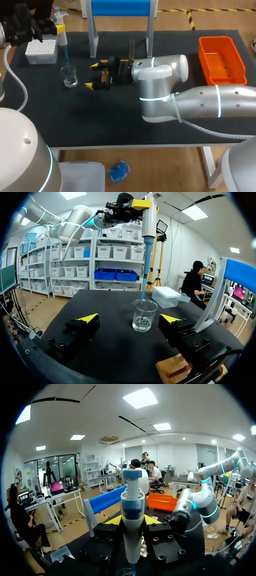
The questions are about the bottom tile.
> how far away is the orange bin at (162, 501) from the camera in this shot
67.4 centimeters.
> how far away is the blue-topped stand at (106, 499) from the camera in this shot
38.9 centimeters.
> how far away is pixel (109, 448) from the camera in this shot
541.6 centimeters.
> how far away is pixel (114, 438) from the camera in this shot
386.8 centimeters.
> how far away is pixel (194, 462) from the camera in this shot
396.6 centimeters.
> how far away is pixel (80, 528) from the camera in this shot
135.6 centimeters.
